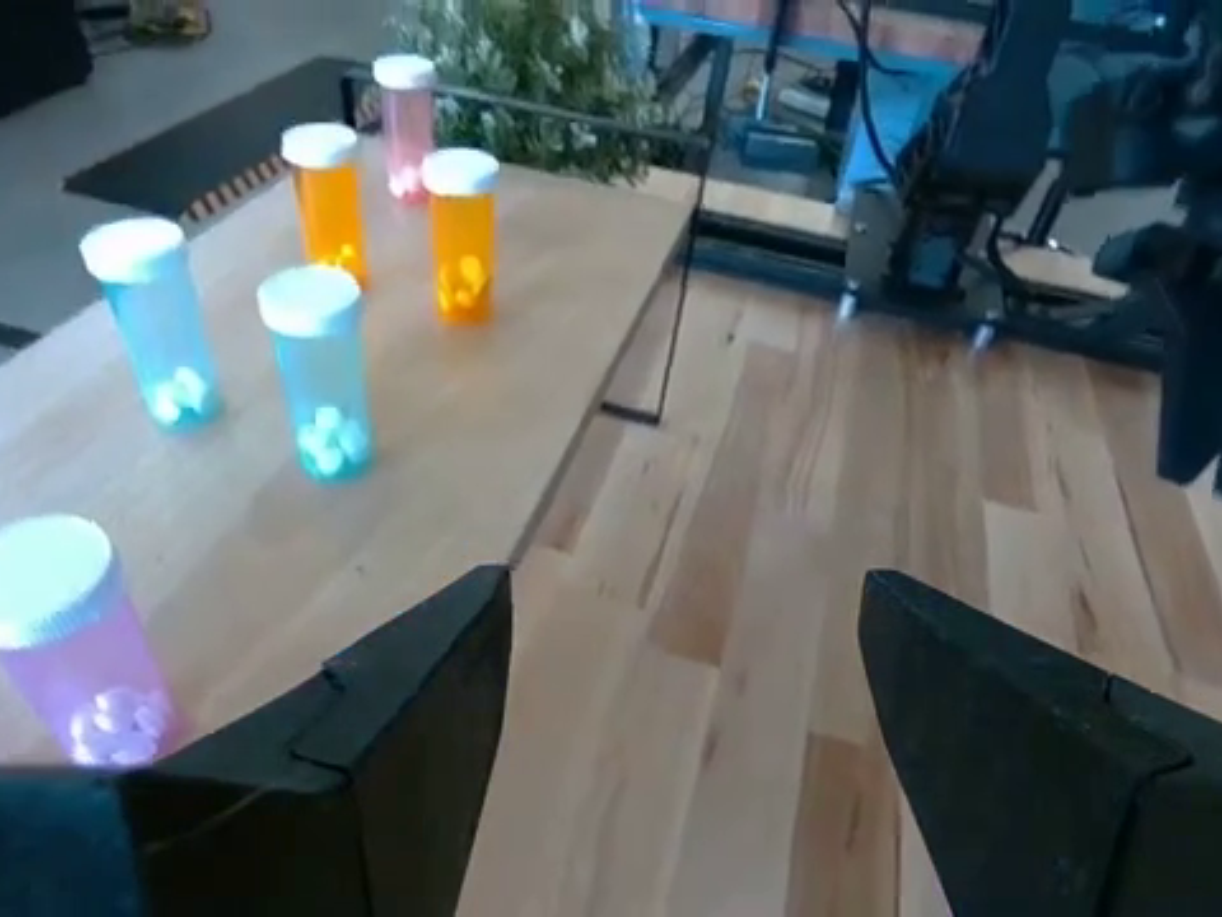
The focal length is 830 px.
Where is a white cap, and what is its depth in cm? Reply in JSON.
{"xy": [29, 584], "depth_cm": 14.7}
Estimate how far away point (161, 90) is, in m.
2.98
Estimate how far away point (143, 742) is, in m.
0.18
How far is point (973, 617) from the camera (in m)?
0.09
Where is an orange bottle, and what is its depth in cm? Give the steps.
Pixel: (459, 169)
Edge pixels: (459, 149), (459, 322)
Size in the image = 322 - 149 = 173 px
Physical size: about 6.5 cm
Depth = focal length * physical size / size in the image = 830 * 6.5 / 173 = 31.2 cm
